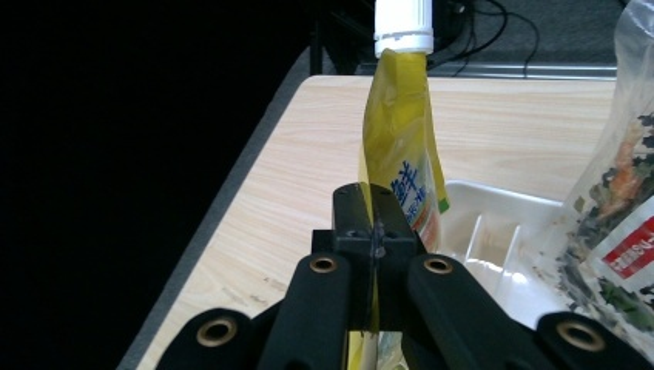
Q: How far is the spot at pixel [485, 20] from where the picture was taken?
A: Roughly 133.3 cm.
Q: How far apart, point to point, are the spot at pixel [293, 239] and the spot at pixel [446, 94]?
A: Roughly 25.7 cm.
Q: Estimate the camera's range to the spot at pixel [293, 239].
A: Roughly 40.2 cm.
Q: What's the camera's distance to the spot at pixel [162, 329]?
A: Roughly 42.1 cm.
